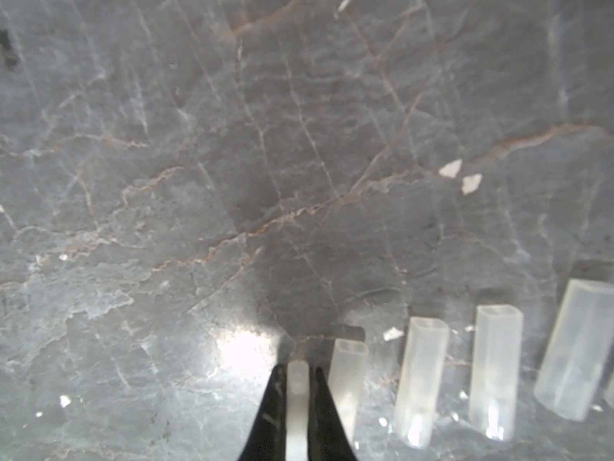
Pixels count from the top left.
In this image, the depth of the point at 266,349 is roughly 0.094 m.
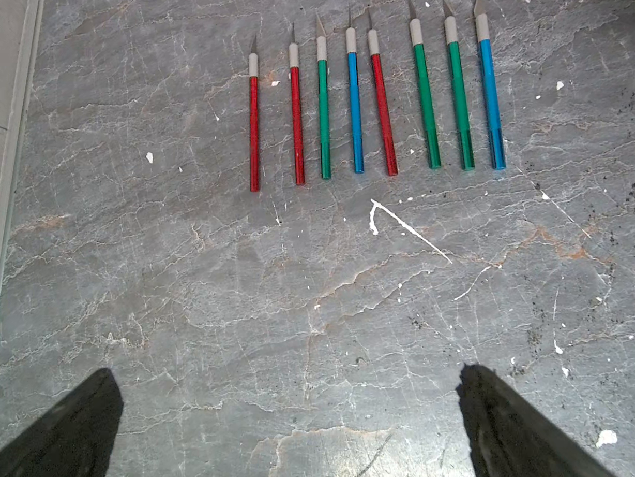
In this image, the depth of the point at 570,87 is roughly 0.256 m.
